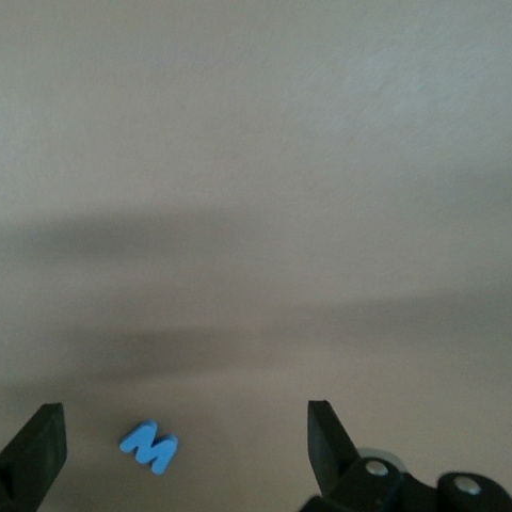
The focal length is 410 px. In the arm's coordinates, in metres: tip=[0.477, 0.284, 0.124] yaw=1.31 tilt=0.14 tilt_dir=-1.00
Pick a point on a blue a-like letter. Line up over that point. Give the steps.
Blue a-like letter: at (159, 453)
Where the gripper would land: (214, 304)
Gap right in the picture ~ -0.041 m
Gap up in the picture ~ -0.113 m
Picture right, in the arm's axes = (cos(yaw), sin(yaw)) = (cos(1.31), sin(1.31)) = (0.258, 0.966)
Picture up, in the arm's axes = (-sin(yaw), cos(yaw)) = (-0.966, 0.258)
Move = gap right * picture right + gap up * picture up = -0.041 * (0.258, 0.966) + (-0.113) * (-0.966, 0.258) = (0.099, -0.069) m
Goal = tip + move = (0.477, 0.284) + (0.099, -0.069) = (0.576, 0.215) m
Length of the move = sqrt(0.099**2 + (-0.069)**2) = 0.121 m
Lined up to begin with (within 0.02 m)? 0.121 >= 0.02, so no
